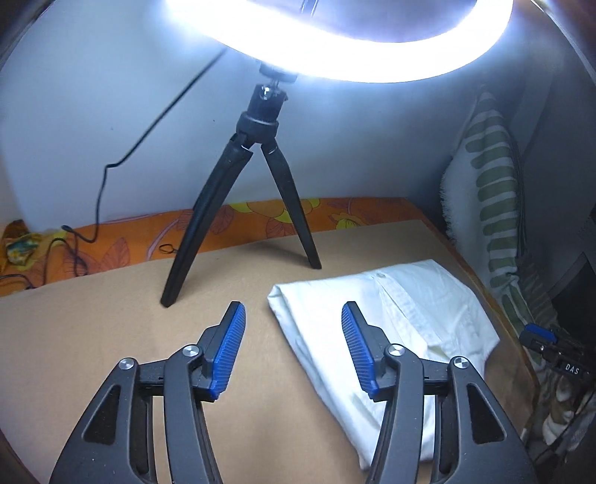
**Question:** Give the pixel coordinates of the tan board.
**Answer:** column 112, row 335

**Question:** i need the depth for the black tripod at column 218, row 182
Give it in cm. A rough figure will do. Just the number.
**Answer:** 17

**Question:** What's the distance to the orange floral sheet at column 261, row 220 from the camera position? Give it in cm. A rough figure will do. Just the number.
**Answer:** 31

